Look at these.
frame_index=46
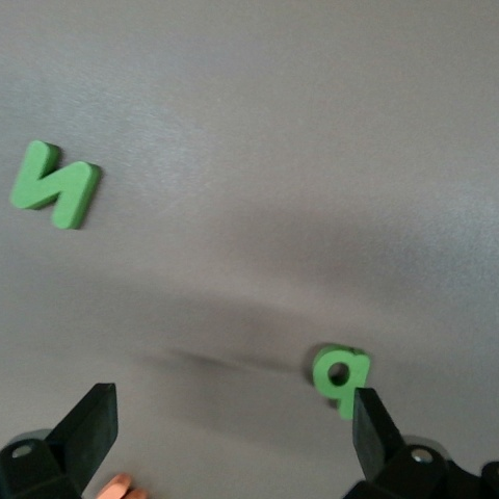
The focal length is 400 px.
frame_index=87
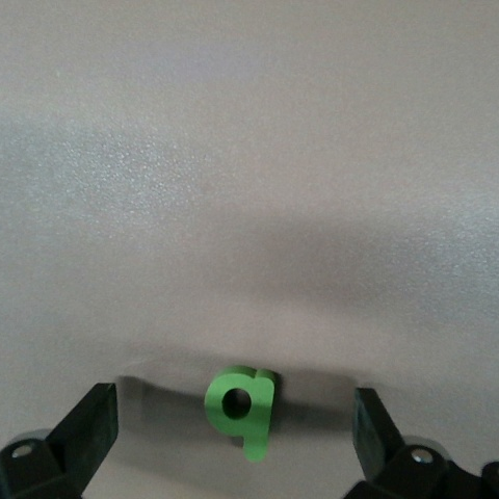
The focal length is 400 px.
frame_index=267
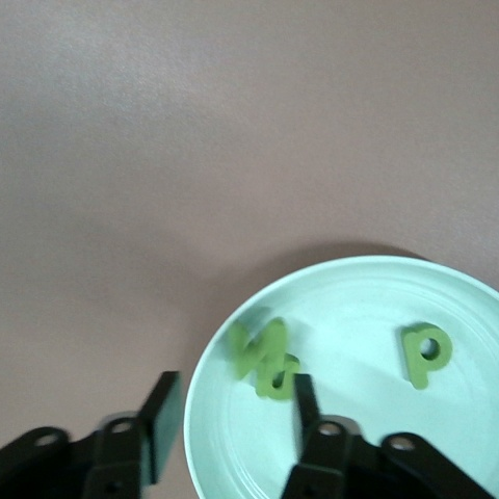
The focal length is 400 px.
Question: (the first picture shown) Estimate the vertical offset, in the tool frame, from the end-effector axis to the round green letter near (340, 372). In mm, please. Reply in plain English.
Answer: In the end effector frame, the vertical misalignment between the approach axis and the round green letter near (340, 372) is 4 millimeters up.

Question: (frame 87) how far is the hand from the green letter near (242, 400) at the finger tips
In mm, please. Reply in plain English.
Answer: The separation between the fingertips and the green letter near (242, 400) measures 17 millimeters.

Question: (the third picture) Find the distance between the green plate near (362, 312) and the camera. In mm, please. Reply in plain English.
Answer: The z-distance from the camera to the green plate near (362, 312) is 217 millimeters.

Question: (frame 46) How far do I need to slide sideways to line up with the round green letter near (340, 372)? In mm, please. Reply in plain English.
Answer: To line the gripper up with the round green letter near (340, 372), it needs to move 48 millimeters to the right.

